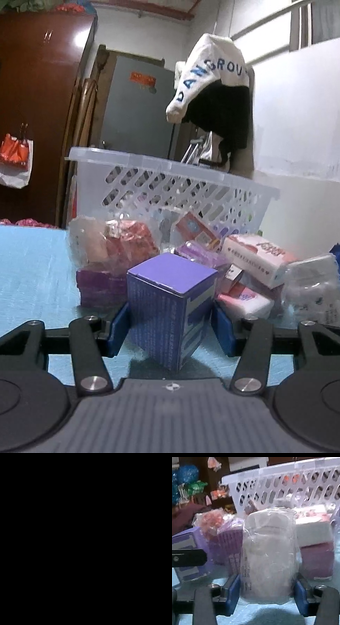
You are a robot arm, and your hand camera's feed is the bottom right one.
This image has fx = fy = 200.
What's the z-distance of the spot at (x=221, y=497) from the camera?

~3.19 meters

What's the z-distance of the spot at (x=242, y=611) from the camera?

~0.18 meters

What's the z-distance of the spot at (x=284, y=557) from the camera?

~0.12 meters

What's the z-distance of the spot at (x=197, y=470) from the camera?

~3.20 meters

What's the z-distance of the spot at (x=173, y=488) from the camera?

~3.23 meters

What's the z-distance of the spot at (x=175, y=509) from the camera?

~3.27 meters

Is the spot at (x=193, y=582) in excess of 0.45 meters from the lens?

nope

what's the real distance the spot at (x=242, y=611) to the spot at (x=197, y=470)

~3.43 meters

